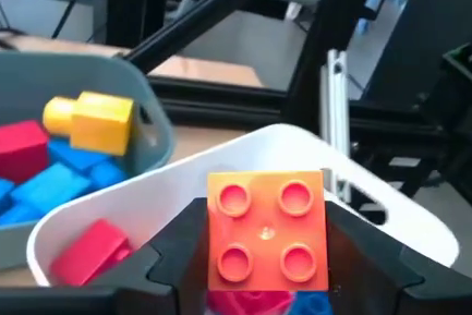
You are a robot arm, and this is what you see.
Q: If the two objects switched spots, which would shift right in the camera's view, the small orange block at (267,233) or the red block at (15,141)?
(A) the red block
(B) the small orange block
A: (A)
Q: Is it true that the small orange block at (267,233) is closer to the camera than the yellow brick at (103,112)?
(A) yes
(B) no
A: (A)
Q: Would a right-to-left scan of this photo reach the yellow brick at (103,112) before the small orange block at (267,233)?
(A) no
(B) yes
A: (A)
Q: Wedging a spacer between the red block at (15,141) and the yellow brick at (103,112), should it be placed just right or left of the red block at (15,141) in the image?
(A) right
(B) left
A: (A)
